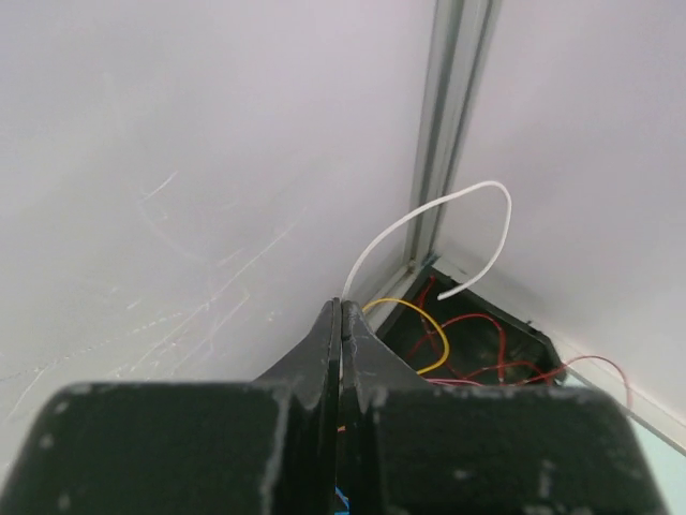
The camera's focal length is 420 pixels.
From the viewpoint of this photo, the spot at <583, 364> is 46.1 centimeters away.
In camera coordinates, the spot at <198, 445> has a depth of 3.2 centimeters.
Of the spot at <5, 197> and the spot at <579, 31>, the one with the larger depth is the spot at <579, 31>.
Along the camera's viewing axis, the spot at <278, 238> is 29.3 centimeters out.
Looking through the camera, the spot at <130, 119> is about 15.7 centimeters away.
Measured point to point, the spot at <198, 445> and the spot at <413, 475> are 1.6 centimeters apart.
